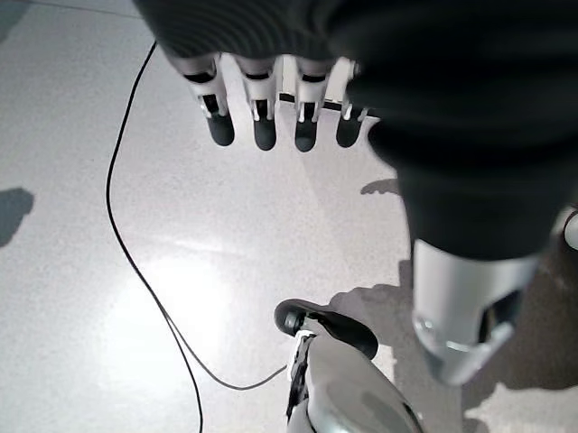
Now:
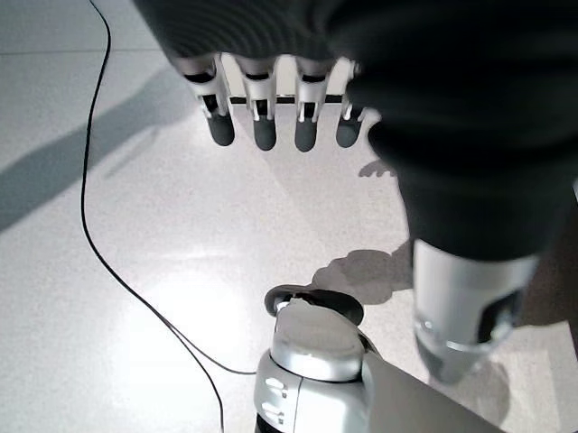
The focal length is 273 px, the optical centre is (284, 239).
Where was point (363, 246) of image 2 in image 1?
[390, 277]
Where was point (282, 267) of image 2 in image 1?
[299, 280]
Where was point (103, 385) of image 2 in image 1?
[92, 363]
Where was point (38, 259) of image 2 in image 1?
[54, 219]
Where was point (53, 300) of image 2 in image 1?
[61, 265]
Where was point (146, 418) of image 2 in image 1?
[129, 407]
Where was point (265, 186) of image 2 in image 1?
[298, 191]
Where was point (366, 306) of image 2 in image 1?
[380, 340]
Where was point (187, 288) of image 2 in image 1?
[197, 280]
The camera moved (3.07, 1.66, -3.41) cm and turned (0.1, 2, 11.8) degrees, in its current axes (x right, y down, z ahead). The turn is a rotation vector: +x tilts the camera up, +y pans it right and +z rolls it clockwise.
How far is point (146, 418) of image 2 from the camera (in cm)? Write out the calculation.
Same point in image 1: (129, 407)
Lens distortion: small
With the camera's turn undone = (129, 407) rotated by (-0.1, -2, -11.8) degrees = (155, 440)
Disparity in y = 440 − 418 = 22 px
Pixels from centre = 440 − 239 = 201 px
Depth = (focal length × move down − pixels from centre × move ahead) / disparity = (273 × 1.66 − 201 × (-3.41)) / 22 = (453.18 − (-685.41)) / 22 = 1138.59 / 22 = 51.8 cm
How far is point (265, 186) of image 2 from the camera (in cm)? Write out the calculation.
Same point in image 1: (298, 191)
Lens distortion: small
With the camera's turn undone = (298, 191) rotated by (-0.1, -2, -11.8) degrees = (278, 191)
Disparity in x = 278 − 265 = 13 px
Pixels from centre = 278 − 284 = -6 px
Depth = (focal length × move right − pixels from centre × move ahead) / disparity = (273 × 3.07 − (-6) × (-3.41)) / 13 = (838.11 − 20.46) / 13 = 817.65 / 13 = 62.9 cm
